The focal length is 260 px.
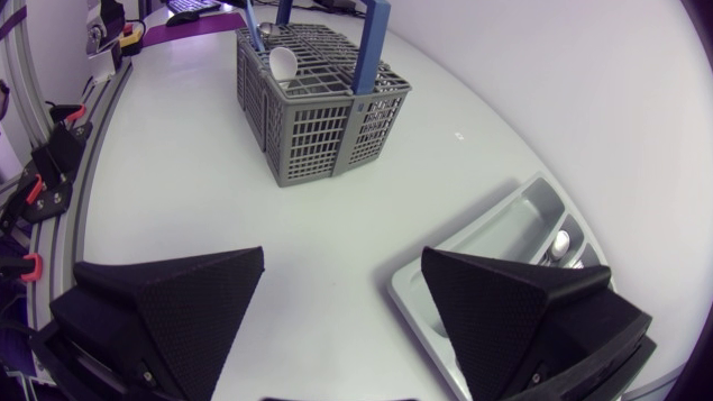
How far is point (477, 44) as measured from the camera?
588 millimetres

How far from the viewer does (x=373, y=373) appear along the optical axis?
18.8 cm

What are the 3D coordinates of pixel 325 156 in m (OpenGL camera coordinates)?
(-0.034, 0.048, -0.276)

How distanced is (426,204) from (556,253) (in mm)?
251

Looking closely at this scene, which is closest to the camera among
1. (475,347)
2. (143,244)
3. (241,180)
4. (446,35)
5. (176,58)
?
(475,347)

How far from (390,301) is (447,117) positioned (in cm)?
40.7

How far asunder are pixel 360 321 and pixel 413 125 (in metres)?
0.34

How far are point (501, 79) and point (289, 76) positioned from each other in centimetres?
63.3

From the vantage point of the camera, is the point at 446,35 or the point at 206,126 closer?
the point at 206,126

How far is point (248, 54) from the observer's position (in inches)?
9.62

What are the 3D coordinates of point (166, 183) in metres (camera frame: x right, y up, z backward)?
(-0.222, 0.017, -0.239)

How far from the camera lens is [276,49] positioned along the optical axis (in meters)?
0.19

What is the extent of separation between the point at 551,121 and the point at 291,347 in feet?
2.31

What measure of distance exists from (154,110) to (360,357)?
44.9 cm

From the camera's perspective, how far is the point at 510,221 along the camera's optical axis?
0.35 m

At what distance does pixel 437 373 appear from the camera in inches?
7.75

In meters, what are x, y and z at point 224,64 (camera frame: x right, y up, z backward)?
(-0.272, 0.279, -0.421)

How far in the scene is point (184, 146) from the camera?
0.908ft

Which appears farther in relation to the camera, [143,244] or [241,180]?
[241,180]

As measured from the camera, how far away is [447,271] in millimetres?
84

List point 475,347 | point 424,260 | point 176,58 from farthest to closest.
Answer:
1. point 176,58
2. point 424,260
3. point 475,347

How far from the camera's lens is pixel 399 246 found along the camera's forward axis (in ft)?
0.90

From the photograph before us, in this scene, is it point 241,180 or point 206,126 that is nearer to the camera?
point 241,180
